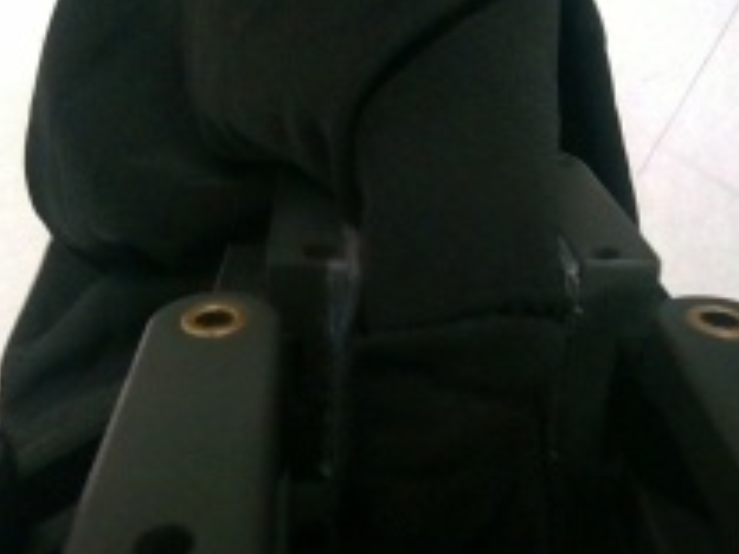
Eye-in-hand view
Input: How far back from the lens is the spot at [630, 126]? No need to be exact. Reply in plain English.
Output: I'd estimate 24cm.
Input: whats closer to the camera the spot at [182, 257] or the spot at [392, 250]
Reply in plain English.
Output: Pretty sure it's the spot at [392, 250].
Input: Depth to the spot at [428, 221], please. No need to be exact. Reply in plain English.
Output: Its depth is about 9cm.
